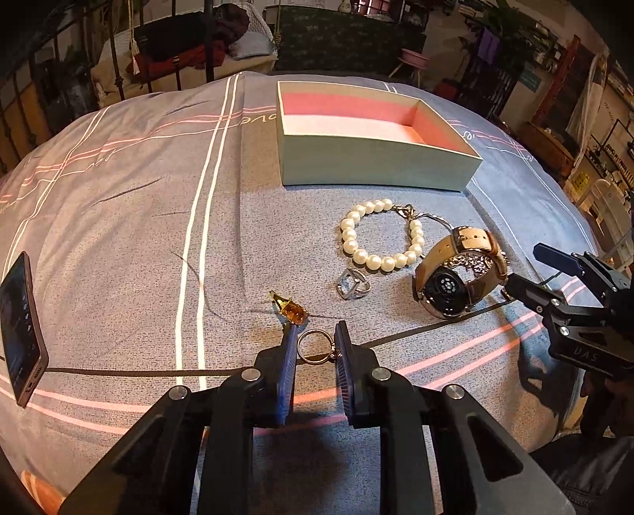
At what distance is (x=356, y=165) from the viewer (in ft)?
0.613

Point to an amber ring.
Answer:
[291, 309]

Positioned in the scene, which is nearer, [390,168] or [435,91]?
[390,168]

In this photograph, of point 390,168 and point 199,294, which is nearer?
point 199,294

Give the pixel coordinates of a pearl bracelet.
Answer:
(380, 236)

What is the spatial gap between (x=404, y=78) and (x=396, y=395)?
3.325 meters

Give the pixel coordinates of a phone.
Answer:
(20, 329)

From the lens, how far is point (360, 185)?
8.12 inches

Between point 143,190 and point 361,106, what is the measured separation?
0.922ft

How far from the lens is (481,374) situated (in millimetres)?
118

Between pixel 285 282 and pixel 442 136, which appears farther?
pixel 442 136

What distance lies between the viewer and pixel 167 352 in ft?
0.370

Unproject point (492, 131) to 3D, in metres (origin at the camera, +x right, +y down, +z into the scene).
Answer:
(0.409, -0.315, 0.390)

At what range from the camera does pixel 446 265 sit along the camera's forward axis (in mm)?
164

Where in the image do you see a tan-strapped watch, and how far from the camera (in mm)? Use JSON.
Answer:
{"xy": [460, 273], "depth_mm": 167}

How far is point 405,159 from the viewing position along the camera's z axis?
0.610 feet

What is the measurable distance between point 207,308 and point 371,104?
309mm

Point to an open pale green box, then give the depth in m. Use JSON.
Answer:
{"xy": [377, 166], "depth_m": 0.190}

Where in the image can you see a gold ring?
(315, 347)

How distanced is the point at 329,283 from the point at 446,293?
0.079 m

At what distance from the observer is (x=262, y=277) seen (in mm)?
149

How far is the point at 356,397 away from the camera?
7.1cm

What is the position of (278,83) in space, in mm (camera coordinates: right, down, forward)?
(-44, -211, 219)
